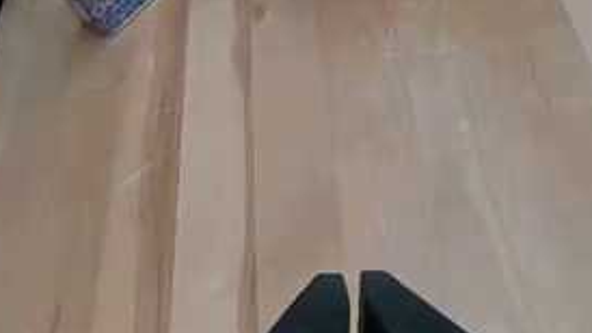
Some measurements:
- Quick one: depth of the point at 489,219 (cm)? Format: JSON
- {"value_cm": 33.2}
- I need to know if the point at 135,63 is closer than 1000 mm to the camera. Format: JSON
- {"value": true}
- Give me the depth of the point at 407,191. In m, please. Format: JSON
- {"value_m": 0.356}
